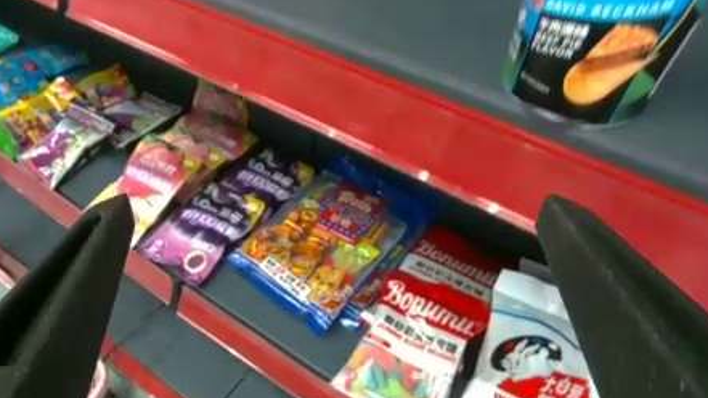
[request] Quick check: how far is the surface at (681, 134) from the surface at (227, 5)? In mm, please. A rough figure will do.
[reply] 242
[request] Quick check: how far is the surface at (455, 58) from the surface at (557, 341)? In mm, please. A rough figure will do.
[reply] 418
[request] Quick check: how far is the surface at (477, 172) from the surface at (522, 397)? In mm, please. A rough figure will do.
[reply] 391
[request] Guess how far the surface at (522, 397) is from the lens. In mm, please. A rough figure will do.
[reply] 563
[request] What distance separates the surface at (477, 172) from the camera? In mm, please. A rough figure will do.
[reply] 262
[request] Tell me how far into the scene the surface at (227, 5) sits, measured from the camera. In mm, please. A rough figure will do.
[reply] 310
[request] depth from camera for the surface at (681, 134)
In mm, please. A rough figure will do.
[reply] 259
